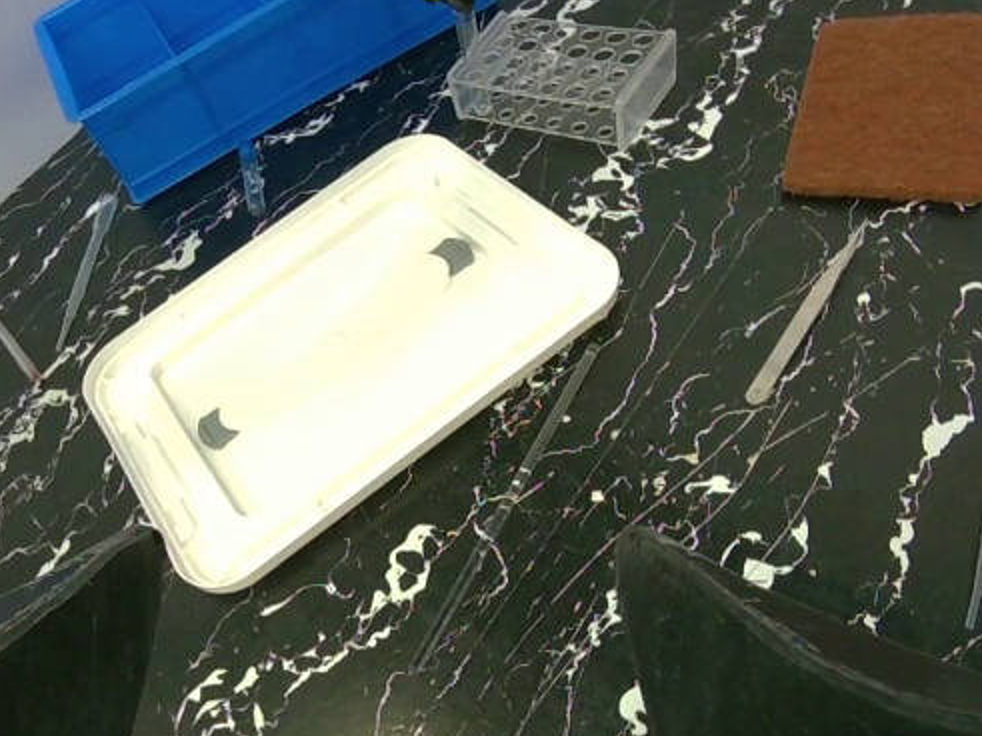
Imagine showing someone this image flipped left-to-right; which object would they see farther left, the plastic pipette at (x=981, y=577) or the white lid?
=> the plastic pipette
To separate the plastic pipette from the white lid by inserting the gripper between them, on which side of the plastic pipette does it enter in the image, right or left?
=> left
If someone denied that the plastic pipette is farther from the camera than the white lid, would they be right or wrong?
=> right
